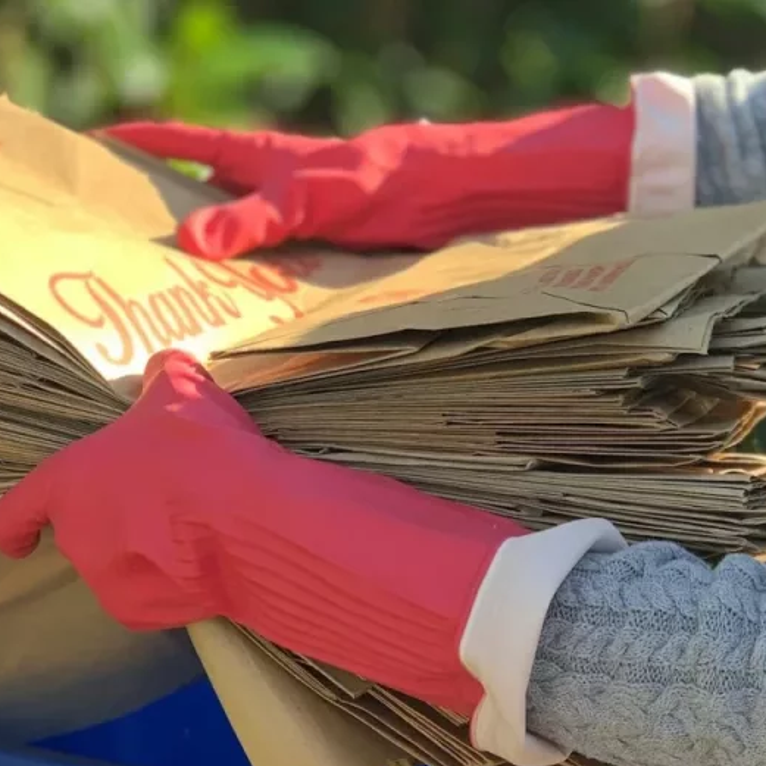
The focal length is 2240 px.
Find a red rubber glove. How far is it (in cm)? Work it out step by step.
Location: (259, 538)
Opposite edges: (43, 466), (468, 610)
Span in the image = √((468 - 43)² + (610 - 466)²) = 449 px
Actual span ≈ 22.5 cm
Depth = focal length · actual span / span in the image = 2240 · 22.5 / 449 = 112.2 cm
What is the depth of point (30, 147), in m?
1.412
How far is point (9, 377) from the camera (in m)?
1.198
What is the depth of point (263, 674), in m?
1.155
